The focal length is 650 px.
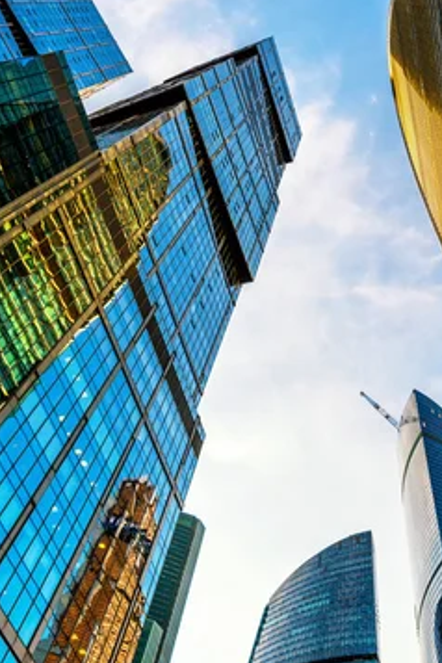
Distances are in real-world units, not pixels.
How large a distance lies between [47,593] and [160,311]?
3285cm

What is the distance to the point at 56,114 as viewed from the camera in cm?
5113

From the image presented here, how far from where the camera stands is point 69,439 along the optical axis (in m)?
48.6

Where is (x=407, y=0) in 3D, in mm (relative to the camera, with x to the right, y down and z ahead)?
(19296, -33942, 68999)

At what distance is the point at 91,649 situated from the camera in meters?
49.6

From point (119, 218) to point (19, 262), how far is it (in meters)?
17.2

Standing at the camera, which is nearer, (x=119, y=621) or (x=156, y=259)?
(x=119, y=621)

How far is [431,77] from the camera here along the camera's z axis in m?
70.1

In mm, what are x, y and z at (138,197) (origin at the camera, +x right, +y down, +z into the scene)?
(-8071, -13016, 65828)

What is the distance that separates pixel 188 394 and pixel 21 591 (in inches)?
1457

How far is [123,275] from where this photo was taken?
62.0 m

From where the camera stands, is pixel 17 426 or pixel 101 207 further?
pixel 101 207

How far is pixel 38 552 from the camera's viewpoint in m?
43.3

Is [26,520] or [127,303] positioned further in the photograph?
[127,303]

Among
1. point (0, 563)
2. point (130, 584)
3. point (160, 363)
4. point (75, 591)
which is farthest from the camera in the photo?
point (160, 363)

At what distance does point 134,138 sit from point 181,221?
14.9 m

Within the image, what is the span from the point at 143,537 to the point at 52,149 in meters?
34.1

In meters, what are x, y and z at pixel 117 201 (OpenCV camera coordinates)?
(-9.42, -11.82, 61.58)

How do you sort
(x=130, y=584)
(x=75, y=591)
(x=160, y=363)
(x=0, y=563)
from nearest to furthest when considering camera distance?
(x=0, y=563), (x=75, y=591), (x=130, y=584), (x=160, y=363)

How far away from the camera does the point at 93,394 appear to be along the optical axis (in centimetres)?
5315

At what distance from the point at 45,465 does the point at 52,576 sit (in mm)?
7716

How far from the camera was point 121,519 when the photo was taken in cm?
5527

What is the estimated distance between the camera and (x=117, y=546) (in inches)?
2150
